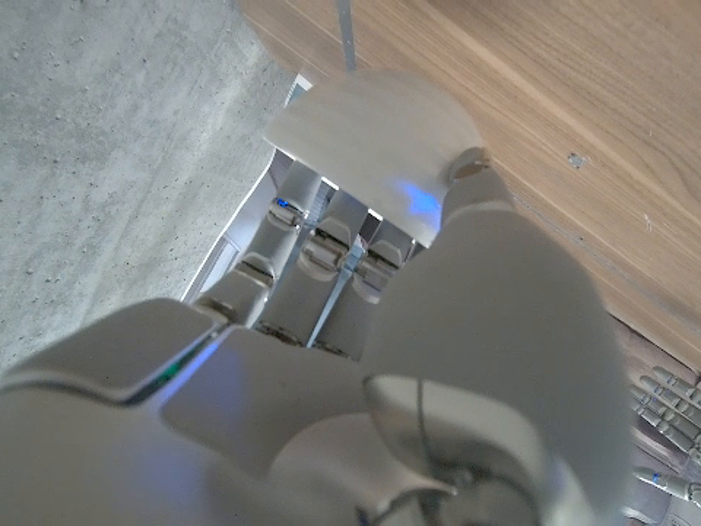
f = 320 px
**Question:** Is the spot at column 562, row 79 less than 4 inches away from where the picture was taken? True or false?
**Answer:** false

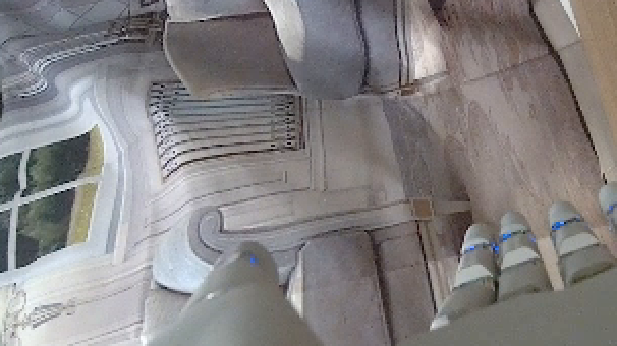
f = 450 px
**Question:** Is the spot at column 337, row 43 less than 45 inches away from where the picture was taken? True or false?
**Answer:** true

